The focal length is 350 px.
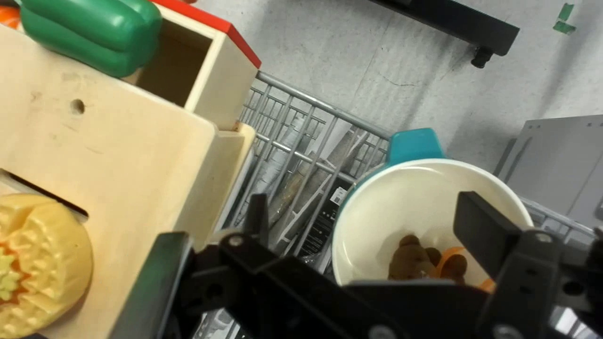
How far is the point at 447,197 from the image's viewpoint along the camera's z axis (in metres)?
0.259

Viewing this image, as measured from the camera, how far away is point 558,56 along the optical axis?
90.1 centimetres

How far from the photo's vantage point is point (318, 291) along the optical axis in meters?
0.084

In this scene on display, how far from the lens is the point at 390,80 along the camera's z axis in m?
0.946

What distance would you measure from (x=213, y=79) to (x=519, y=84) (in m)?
0.972

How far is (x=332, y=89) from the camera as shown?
0.963m

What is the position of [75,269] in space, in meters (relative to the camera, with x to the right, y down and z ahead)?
(-0.112, 0.050, 0.172)

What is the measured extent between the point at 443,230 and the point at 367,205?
0.078 meters

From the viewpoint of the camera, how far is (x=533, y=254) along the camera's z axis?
0.334 feet

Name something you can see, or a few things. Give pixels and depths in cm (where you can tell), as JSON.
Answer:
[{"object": "wire shelf", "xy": [324, 105]}, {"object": "wooden box", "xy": [141, 155], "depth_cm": 17.8}]

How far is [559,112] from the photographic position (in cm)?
90.7

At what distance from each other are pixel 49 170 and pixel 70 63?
0.057m

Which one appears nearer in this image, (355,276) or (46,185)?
(46,185)

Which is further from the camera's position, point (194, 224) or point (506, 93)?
point (506, 93)

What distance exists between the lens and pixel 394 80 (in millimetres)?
945

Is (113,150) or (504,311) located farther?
(113,150)

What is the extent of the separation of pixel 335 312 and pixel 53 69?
0.190 metres

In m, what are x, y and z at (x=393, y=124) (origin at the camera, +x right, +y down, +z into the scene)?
(0.257, -0.125, 0.954)
